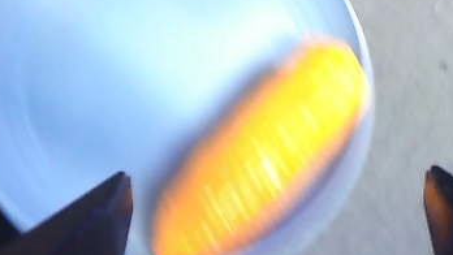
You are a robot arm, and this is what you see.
Input: Range to the plate at pixel (115, 30), in centimeters?
Output: 31.7 cm
Input: By how much should the gripper move forward to bring its tips level with the corn at pixel (259, 155), in centimeters?
Output: 16.2 cm
Input: how much left or right till im lined up with the plate at pixel (115, 30)
Answer in centimeters.
Output: left 8.9 cm
